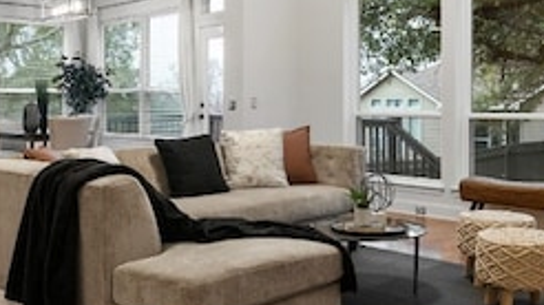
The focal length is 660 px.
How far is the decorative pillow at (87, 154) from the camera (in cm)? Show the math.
Opposite edges: (60, 152), (118, 159)
Physical size ≈ 34.8 cm
Size in the image = √((118 - 60)² + (159 - 152)²) = 58 px
Distance = focal length × physical size / size in the image = 660 × 34.8 / 58 = 396.0 cm
